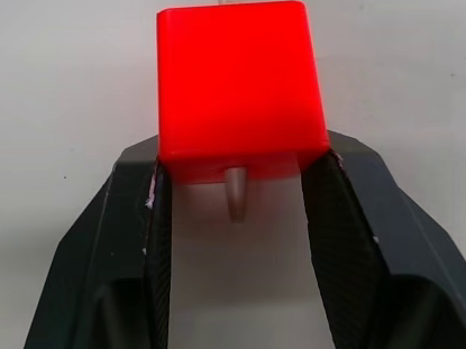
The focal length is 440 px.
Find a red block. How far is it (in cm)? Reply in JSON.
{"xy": [239, 92], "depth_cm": 7.8}
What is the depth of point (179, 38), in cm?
8.1
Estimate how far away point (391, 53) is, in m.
0.104
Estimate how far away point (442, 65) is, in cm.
10.3
